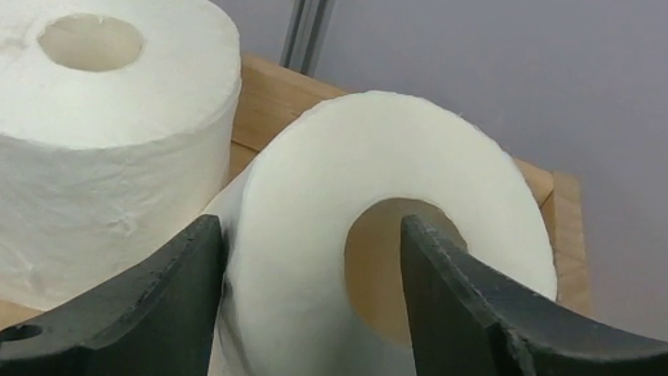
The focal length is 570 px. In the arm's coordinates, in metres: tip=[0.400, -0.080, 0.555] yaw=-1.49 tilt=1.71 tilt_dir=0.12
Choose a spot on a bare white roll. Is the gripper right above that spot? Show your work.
Bare white roll: at (309, 374)
Spot straight below the gripper: (312, 226)
Offset right in the picture ≈ 0.003 m
Offset up in the picture ≈ -0.032 m
Picture right, in the arm's axes = (cos(yaw), sin(yaw)) = (cos(-1.49), sin(-1.49)) = (0.081, -0.997)
Picture up, in the arm's axes = (-sin(yaw), cos(yaw)) = (0.997, 0.081)
Move = offset right × picture right + offset up × picture up = 0.003 × (0.081, -0.997) + (-0.032) × (0.997, 0.081) = (-0.032, -0.006) m
New position = tip + move = (0.400, -0.080) + (-0.032, -0.006) = (0.368, -0.086) m
Length of the move = √((-0.032)² + (-0.006)²) = 0.033 m
Lined up (within 0.02 m)? 0.033 ≥ 0.02, so no
